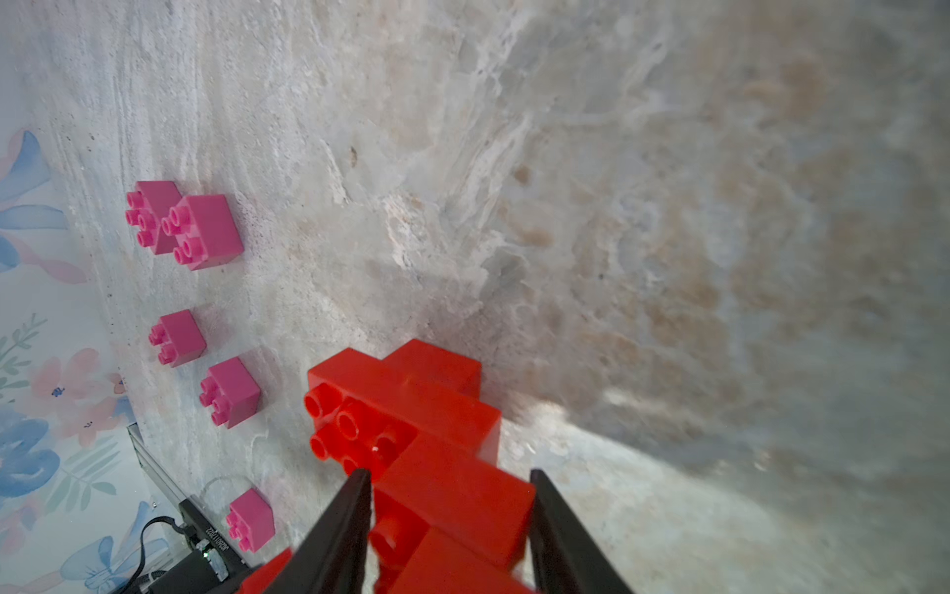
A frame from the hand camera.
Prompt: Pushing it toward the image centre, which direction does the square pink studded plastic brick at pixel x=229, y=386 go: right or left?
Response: Right.

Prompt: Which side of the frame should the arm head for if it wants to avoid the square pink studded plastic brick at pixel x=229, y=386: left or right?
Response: Right.

